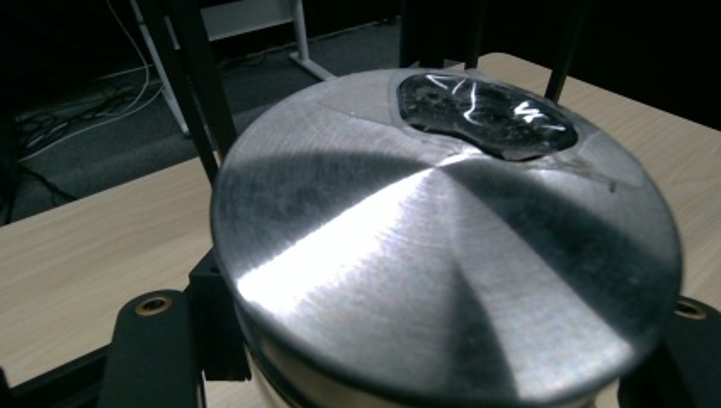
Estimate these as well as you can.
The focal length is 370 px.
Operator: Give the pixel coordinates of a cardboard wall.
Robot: not found
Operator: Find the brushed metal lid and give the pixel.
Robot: (442,247)
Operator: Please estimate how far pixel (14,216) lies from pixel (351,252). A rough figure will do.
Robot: 67 inches
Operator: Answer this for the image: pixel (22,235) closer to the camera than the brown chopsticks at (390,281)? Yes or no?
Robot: not in frame
